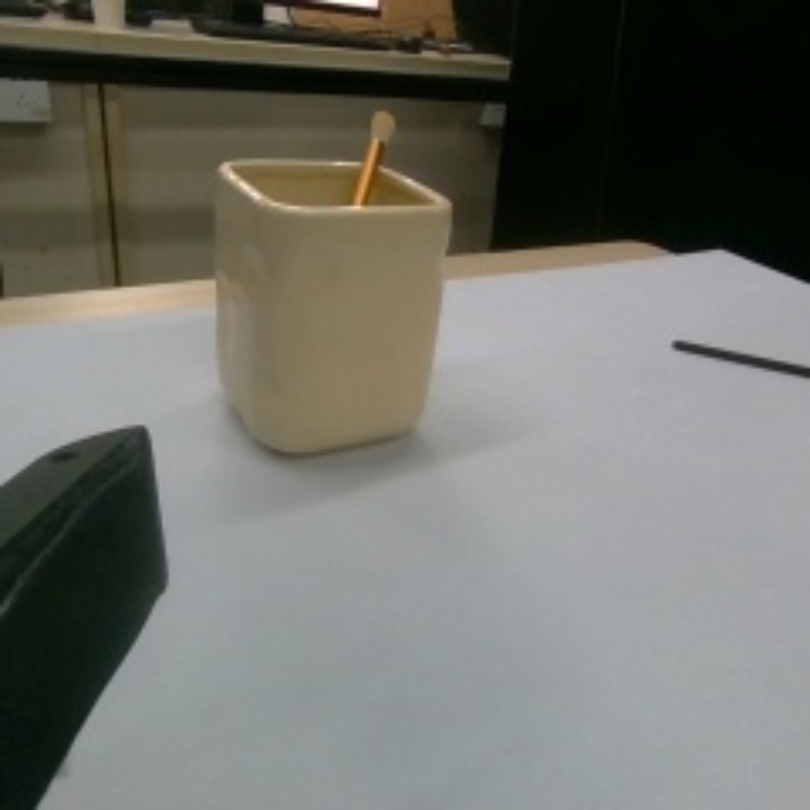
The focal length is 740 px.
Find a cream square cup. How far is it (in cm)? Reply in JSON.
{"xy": [329, 305], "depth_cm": 28.1}
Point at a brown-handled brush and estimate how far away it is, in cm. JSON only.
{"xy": [369, 156], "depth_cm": 33.7}
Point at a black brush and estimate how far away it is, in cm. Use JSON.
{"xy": [801, 369], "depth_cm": 46.9}
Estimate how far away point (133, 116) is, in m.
1.35
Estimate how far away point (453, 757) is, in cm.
20.0
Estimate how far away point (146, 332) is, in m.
0.41
